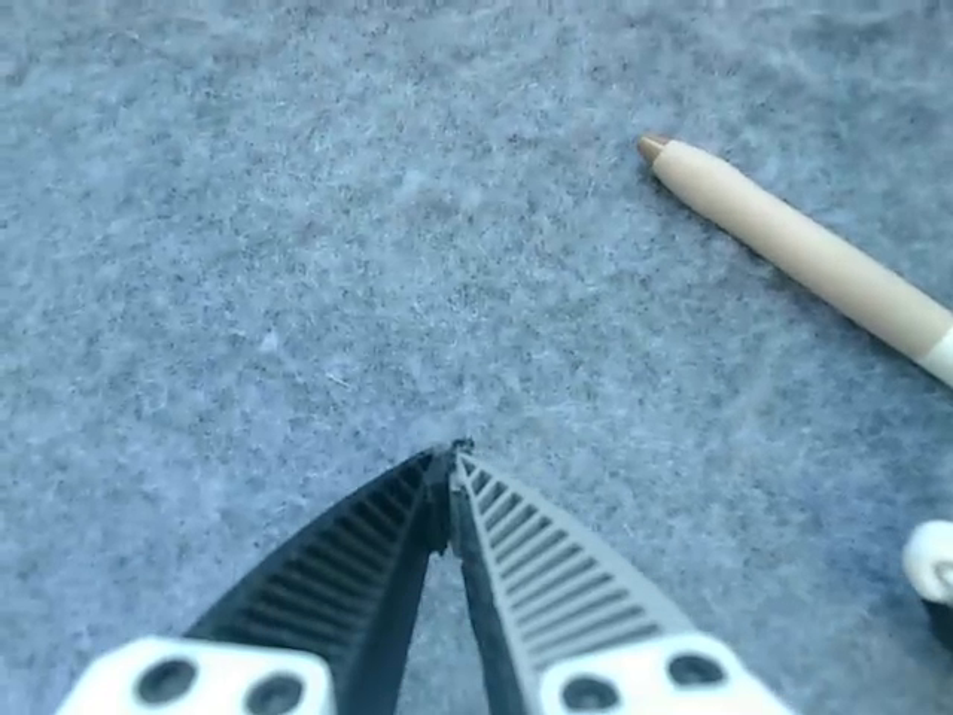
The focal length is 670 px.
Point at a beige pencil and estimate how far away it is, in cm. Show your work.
Pixel: (804, 248)
Edge pixels: (789, 274), (821, 226)
Size in the image = sqrt((821 - 789)^2 + (274 - 226)^2) = 58 px
Real size: about 1.1 cm
Depth = focal length * real size / size in the image = 670 * 1.1 / 58 = 12.7 cm
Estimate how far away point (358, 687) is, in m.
0.08
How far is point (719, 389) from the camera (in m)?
0.14
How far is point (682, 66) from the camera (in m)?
0.14
